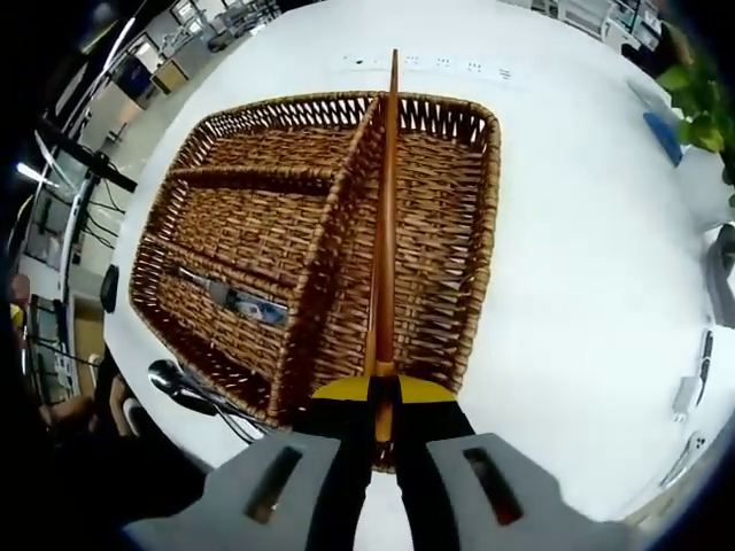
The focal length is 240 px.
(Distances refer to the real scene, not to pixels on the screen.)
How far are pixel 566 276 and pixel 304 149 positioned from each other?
0.875ft

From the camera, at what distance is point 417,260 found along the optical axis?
6.81 inches

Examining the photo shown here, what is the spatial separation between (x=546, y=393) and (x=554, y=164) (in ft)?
0.704

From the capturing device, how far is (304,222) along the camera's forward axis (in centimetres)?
19.2

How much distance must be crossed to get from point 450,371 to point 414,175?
15.1 centimetres

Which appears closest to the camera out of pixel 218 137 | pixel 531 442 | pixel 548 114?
pixel 531 442

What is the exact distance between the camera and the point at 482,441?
0.055 metres

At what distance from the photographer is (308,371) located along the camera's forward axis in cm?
15.9

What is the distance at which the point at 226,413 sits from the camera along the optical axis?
0.166 metres

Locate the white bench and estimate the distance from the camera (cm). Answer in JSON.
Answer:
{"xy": [574, 264], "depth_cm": 15.9}

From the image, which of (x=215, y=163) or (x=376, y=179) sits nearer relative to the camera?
(x=376, y=179)

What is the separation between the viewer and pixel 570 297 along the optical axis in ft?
0.504

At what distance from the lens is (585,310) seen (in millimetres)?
148

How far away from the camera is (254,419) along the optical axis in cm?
15.7

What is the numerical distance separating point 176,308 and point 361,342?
0.737 feet

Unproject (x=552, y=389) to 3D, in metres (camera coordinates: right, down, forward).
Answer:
(0.134, 0.096, 0.137)

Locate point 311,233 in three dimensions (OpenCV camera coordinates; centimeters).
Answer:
(-5.7, -2.8, 18.9)

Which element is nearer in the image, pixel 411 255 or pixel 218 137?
pixel 411 255
